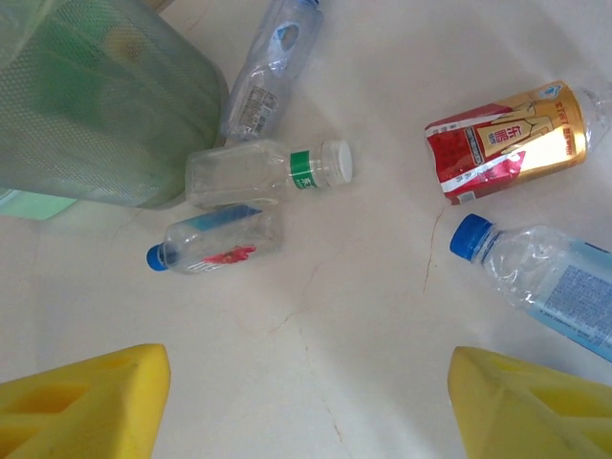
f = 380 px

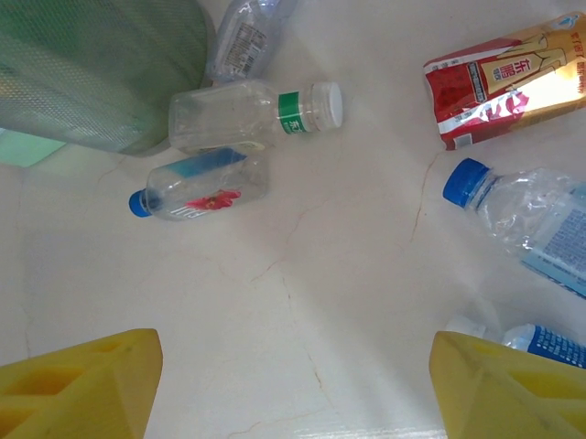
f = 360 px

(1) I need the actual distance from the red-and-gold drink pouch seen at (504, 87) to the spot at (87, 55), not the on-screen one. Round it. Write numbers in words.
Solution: Thirty-one centimetres
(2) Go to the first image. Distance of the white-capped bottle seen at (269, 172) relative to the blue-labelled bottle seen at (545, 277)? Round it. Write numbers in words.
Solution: Twenty-three centimetres
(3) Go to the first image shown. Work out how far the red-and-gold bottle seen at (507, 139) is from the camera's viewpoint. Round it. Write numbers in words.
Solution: Twenty-four centimetres
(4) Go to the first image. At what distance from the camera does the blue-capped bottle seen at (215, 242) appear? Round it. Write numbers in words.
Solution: Thirty-six centimetres
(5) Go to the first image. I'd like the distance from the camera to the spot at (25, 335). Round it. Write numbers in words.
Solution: Sixty centimetres
